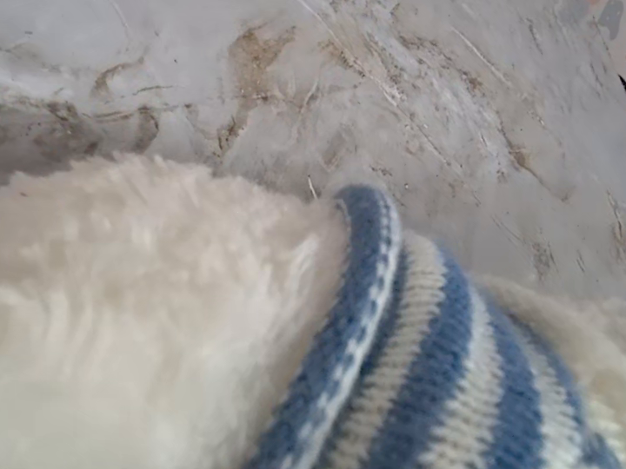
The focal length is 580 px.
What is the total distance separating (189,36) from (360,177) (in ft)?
0.358

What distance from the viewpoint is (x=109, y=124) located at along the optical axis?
0.719ft

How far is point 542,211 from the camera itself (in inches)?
17.38

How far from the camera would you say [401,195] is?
333 mm

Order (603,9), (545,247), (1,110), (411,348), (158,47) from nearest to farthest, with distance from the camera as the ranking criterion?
(411,348) → (1,110) → (158,47) → (545,247) → (603,9)

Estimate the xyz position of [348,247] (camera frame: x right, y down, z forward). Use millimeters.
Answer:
(5, 2, 98)

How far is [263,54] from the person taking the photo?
11.65 inches

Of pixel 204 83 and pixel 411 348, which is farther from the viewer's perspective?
pixel 204 83

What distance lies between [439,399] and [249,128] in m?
0.207

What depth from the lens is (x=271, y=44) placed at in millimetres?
302

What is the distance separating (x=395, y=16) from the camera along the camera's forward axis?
0.397m

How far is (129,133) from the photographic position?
0.224 meters

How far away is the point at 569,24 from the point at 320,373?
616 mm

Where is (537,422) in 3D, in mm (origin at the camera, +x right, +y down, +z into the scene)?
(29, 24, 83)

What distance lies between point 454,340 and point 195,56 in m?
0.211

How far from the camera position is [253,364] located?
0.085 m

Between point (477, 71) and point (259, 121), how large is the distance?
22.9 centimetres

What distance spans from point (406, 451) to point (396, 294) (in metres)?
0.023

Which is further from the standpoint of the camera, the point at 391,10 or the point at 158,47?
the point at 391,10

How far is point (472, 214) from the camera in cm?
37.7

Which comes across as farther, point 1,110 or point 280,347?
point 1,110

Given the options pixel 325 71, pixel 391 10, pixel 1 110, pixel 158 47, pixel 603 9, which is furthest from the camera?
pixel 603 9

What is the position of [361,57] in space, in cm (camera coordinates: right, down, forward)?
(2.5, -9.5, 35.3)
